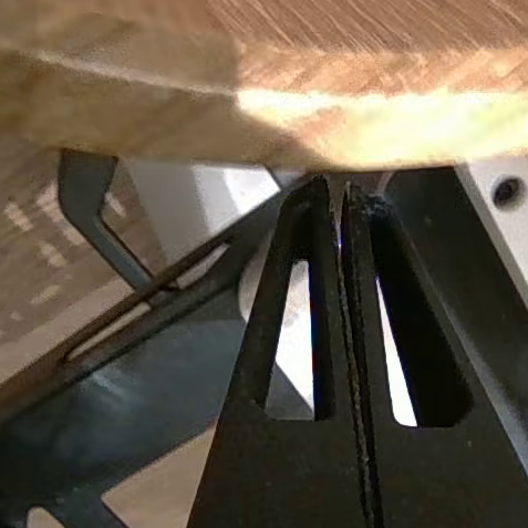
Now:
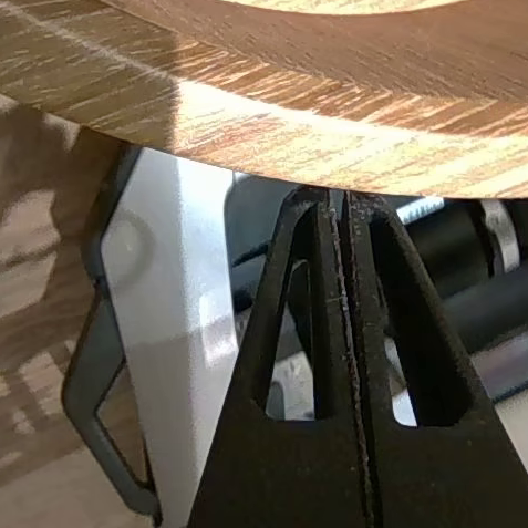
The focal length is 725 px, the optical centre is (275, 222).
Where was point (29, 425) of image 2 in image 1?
[60, 257]
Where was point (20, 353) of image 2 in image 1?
[33, 183]
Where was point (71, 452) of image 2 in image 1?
[108, 280]
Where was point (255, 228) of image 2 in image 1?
out of view
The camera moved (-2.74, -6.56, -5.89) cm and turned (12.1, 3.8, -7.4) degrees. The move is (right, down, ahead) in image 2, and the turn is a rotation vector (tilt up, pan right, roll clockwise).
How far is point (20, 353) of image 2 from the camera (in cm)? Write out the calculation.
Same point in image 1: (33, 183)
Lens distortion: small
Without the rotation = (33, 183) rotated by (-12.1, -3.8, 7.4) degrees = (-26, 302)
Shift in y = 302 - 353 = -51 px
Pixels from centre = 302 - 222 = 80 px
Depth = (focal length * move down - pixels from centre * move ahead) / shift = (725 * (-6.56) - 80 * (-5.89)) / (-51) = (-4756 - (-471.2)) / (-51) = -4284.8 / (-51) = 84.0 cm
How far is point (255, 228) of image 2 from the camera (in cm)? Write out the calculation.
Same point in image 1: out of view, so can't triangulate
Estimated depth: about 52.8 cm
